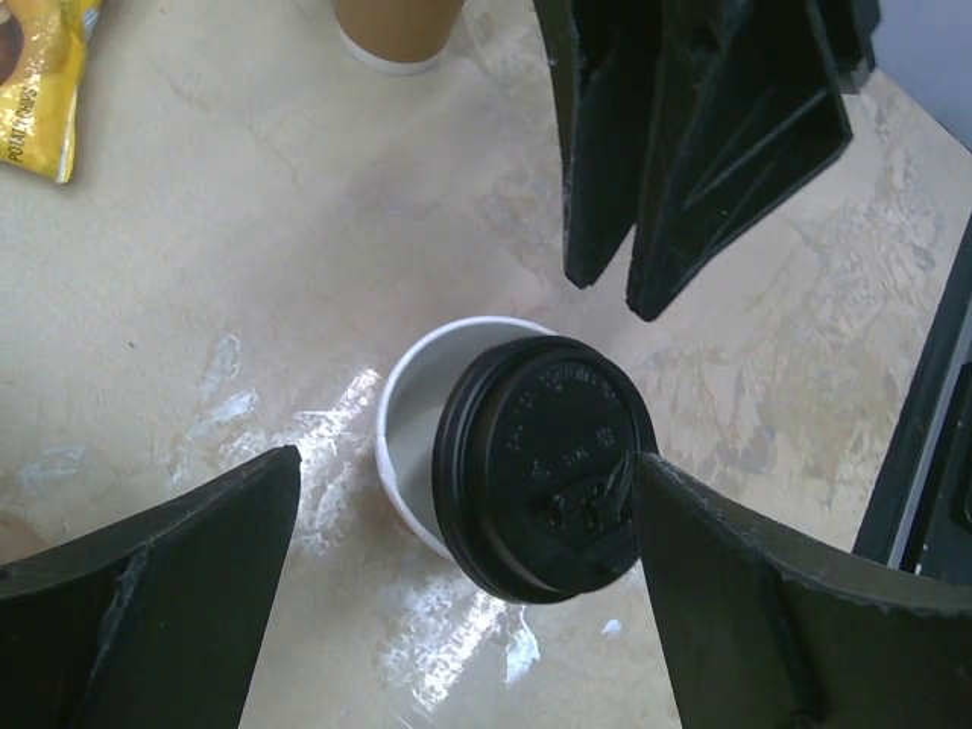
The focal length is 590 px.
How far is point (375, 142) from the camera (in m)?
0.325
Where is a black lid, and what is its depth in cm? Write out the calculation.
Position in the image: (544, 426)
Edge pixels: (517, 600), (565, 339)
Size in pixels = √((565 − 517)² + (600 − 339)²) = 265 px
Physical size ≈ 8.4 cm
Distance from the camera = focal length × physical size / size in pixels = 590 × 8.4 / 265 = 18.7 cm
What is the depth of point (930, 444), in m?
0.390
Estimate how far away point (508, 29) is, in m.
0.382
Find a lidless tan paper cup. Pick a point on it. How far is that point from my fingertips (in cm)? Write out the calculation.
Where the fingertips would meet: pixel (462, 467), depth ≈ 14.8 cm
Lidless tan paper cup: pixel (397, 37), depth ≈ 31.5 cm
Ahead = object depth − fingertip depth = 31.5 − 14.8 = 16.7 cm
Right of the fingertips ≈ -4.5 cm
Down from the fingertips ≈ -20.2 cm
Distance = √(ahead² + right² + down²) = √(16.7² + (-4.5)² + (-20.2)²) = 26.6 cm
